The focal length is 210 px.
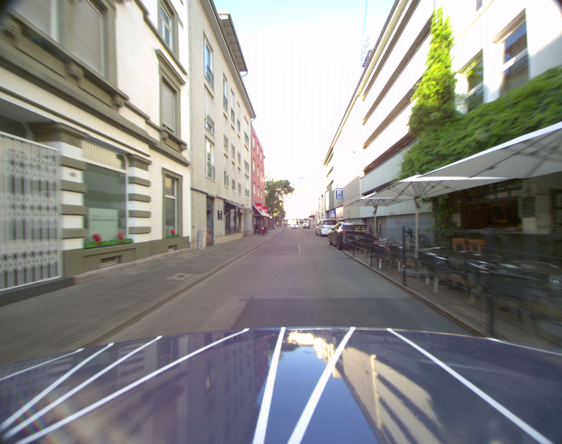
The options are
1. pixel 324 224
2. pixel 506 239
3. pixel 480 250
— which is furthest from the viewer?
pixel 324 224

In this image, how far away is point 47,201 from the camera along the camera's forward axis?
4363 millimetres

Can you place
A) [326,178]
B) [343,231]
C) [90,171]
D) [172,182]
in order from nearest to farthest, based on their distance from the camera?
[90,171], [172,182], [343,231], [326,178]

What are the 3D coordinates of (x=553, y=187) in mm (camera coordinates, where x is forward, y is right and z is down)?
(5690, 7651, -960)

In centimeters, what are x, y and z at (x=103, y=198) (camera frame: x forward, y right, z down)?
(587, -501, -65)

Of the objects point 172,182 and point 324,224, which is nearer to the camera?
point 172,182

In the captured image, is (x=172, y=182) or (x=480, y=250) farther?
(x=172, y=182)

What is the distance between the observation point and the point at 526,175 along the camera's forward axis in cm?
337

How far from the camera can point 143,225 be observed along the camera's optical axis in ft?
22.8

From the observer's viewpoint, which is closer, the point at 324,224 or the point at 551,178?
the point at 551,178

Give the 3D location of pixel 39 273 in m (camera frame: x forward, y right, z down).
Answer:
(4.15, -4.82, 1.03)

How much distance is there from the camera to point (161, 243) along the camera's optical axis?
809 cm

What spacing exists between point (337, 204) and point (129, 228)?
98.0 feet

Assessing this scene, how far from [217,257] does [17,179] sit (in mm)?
6542

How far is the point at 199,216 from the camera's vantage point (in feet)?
36.4

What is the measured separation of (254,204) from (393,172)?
52.3 feet

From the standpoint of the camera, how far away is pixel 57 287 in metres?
4.35

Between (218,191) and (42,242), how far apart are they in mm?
9757

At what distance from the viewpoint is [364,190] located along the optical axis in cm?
1977

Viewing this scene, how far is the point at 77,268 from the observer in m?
4.82

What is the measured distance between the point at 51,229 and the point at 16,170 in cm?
143

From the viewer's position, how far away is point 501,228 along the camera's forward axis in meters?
8.60

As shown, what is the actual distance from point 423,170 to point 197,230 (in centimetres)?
1050
